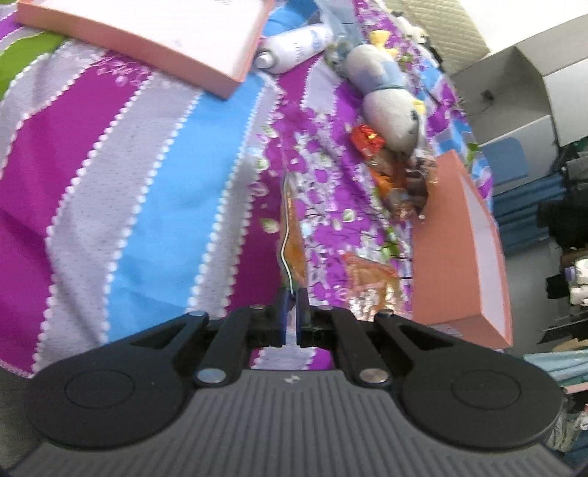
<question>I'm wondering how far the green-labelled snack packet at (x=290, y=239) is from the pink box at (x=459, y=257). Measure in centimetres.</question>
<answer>The vector from the pink box at (x=459, y=257) to the green-labelled snack packet at (x=290, y=239) has a length of 32.5 centimetres.</answer>
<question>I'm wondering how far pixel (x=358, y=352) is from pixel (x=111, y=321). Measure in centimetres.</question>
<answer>The vector from pixel (x=111, y=321) to pixel (x=358, y=352) has a length of 16.4 centimetres.</answer>
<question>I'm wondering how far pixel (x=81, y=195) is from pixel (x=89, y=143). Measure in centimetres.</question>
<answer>The vector from pixel (x=89, y=143) to pixel (x=81, y=195) has a length of 4.7 centimetres.</answer>
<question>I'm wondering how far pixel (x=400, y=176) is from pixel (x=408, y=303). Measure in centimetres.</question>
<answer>The vector from pixel (x=408, y=303) to pixel (x=400, y=176) has a length of 22.6 centimetres.</answer>
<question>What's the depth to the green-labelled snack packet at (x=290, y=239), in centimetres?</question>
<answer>Seen from the camera, the green-labelled snack packet at (x=290, y=239) lies at a depth of 16.6 centimetres.</answer>
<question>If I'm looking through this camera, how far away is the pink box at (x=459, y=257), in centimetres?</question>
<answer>The pink box at (x=459, y=257) is at a depth of 36.4 centimetres.</answer>
